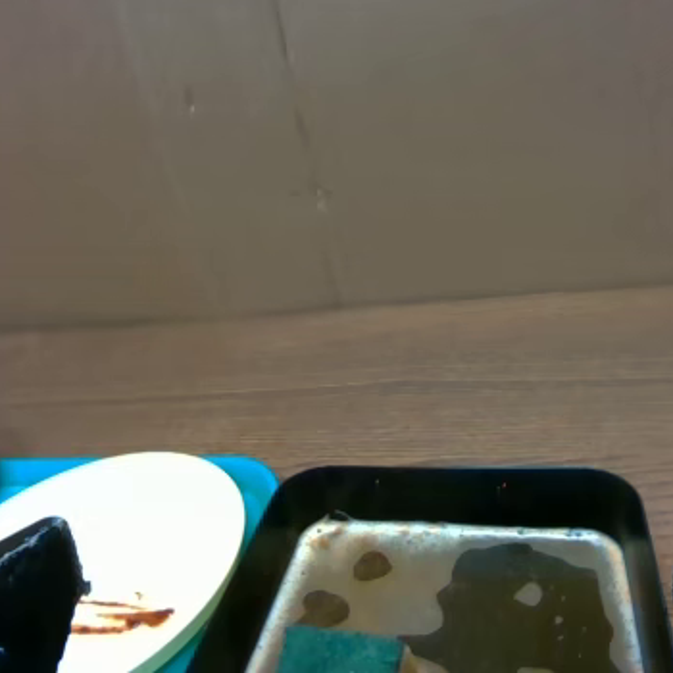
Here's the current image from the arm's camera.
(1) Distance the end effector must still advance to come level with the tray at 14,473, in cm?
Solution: 28.9cm.
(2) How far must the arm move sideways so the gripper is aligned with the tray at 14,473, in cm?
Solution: Left: 26.2cm.
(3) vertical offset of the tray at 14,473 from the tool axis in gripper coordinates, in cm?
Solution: Down: 21.3cm.
